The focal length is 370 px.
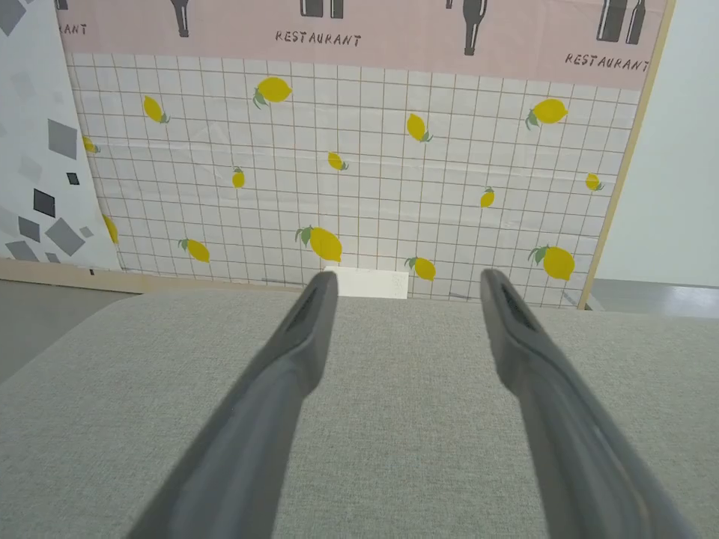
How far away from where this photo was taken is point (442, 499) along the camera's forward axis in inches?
8.39

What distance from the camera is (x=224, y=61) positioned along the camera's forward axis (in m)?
0.76

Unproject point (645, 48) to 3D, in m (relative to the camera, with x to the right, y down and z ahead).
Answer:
(0.566, -0.441, 0.639)

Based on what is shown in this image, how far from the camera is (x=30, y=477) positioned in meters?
0.24

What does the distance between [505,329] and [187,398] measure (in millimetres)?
279

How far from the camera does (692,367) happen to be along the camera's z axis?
0.31 metres

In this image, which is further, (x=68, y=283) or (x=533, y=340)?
(x=68, y=283)

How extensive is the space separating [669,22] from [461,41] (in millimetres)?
403

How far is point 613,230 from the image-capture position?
97.5cm

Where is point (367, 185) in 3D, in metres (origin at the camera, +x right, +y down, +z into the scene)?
(0.018, -0.198, 0.845)

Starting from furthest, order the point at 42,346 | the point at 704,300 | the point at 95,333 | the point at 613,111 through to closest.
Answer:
the point at 704,300 > the point at 42,346 > the point at 613,111 > the point at 95,333

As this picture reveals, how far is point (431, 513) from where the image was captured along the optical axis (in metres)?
0.21

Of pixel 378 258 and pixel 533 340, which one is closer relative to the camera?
pixel 533 340

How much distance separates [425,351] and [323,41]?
0.67 meters

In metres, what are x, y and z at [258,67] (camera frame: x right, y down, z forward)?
(-0.209, -0.420, 0.759)

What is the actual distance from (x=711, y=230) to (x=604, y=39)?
705 millimetres

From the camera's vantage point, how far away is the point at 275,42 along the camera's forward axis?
0.73 metres

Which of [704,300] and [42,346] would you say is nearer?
[42,346]

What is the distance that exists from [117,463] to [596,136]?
2.999ft

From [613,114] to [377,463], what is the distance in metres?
0.83

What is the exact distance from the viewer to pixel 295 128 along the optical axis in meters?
0.81

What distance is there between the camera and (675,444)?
0.772ft

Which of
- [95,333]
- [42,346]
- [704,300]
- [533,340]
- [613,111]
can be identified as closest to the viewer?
[533,340]
